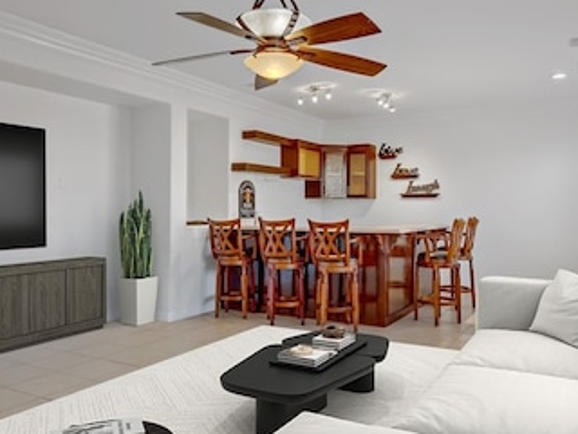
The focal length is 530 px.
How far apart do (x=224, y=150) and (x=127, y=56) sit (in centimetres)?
204

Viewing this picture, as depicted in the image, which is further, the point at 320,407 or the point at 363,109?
the point at 363,109

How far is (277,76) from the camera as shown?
311cm

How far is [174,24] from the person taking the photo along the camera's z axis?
3959 mm

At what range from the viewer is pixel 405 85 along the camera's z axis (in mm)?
5930

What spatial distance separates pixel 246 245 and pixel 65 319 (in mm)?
2180

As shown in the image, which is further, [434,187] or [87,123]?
[434,187]

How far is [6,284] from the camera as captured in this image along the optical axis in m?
4.46

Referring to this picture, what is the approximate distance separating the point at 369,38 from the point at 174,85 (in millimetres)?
2262

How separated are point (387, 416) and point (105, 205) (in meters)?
3.96

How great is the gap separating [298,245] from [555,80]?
3.29m

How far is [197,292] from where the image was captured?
6.16m

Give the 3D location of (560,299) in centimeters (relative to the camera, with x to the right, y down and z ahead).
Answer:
(158, 48, 305)

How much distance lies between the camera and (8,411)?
3.18 m

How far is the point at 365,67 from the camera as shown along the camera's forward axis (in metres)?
3.25

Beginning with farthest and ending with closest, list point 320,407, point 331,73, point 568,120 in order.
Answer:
point 568,120 > point 331,73 > point 320,407

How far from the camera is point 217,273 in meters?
5.85

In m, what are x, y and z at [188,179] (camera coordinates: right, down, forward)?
(-1.34, -0.50, 7.11)

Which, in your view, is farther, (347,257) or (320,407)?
(347,257)

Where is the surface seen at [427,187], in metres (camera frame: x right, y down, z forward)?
(2.00, -0.43, 7.61)

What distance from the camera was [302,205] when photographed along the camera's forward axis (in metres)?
8.46

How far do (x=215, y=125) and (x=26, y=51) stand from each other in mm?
2854

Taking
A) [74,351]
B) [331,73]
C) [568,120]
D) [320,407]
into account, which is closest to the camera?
[320,407]
